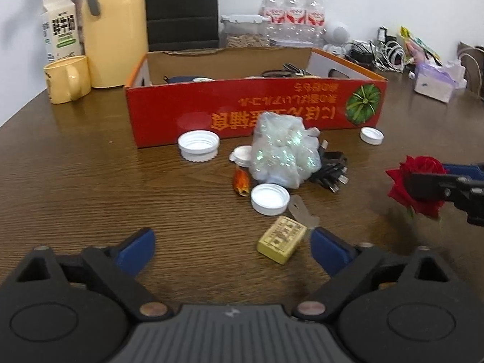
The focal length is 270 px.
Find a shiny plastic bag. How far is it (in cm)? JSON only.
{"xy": [284, 154], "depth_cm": 20.1}
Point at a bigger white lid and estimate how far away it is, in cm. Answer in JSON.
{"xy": [198, 146], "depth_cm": 26.1}
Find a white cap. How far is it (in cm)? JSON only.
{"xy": [269, 199], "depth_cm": 20.6}
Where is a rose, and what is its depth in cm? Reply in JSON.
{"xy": [402, 192], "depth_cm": 18.0}
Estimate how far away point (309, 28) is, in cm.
68.1
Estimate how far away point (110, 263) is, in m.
0.080
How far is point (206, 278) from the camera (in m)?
0.157
